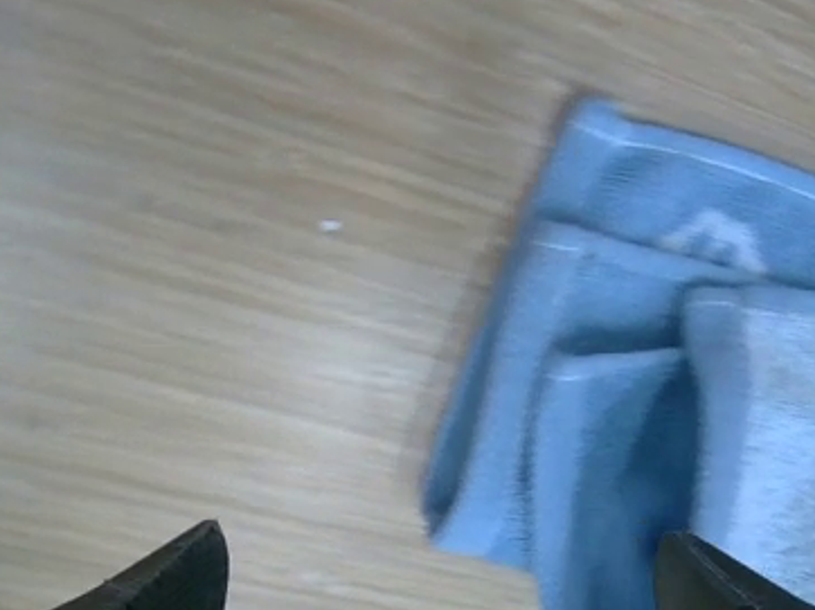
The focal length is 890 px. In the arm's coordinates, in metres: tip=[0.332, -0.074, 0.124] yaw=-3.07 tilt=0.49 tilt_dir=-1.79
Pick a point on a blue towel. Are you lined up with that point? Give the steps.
Blue towel: at (579, 451)
Where the gripper would land: (391, 345)
Error right in the picture ≈ 0.053 m
Error up in the picture ≈ -0.031 m
Picture right, in the arm's axes = (cos(yaw), sin(yaw)) = (cos(-3.07), sin(-3.07)) = (-0.997, -0.072)
Picture up, in the arm's axes = (-sin(yaw), cos(yaw)) = (0.072, -0.997)
Move = error right × picture right + error up × picture up = 0.053 × (-0.997, -0.072) + (-0.031) × (0.072, -0.997) = (-0.055, 0.027) m
Goal = tip + move = (0.332, -0.074) + (-0.055, 0.027) = (0.277, -0.047) m
Length of the move = √((-0.055)² + 0.027²) = 0.061 m
Lined up (within 0.02 m)? 0.061 ≥ 0.02, so no
